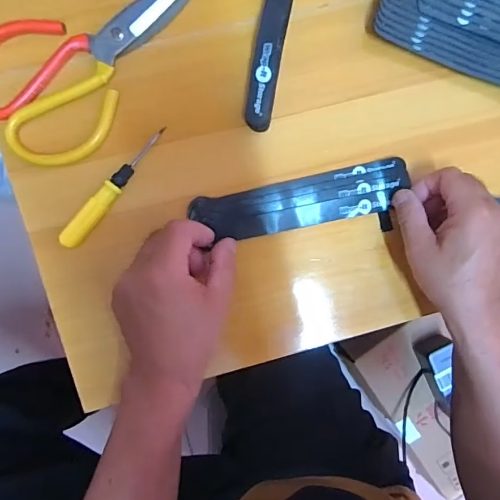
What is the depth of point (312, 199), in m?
0.38
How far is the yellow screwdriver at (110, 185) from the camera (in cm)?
35.7
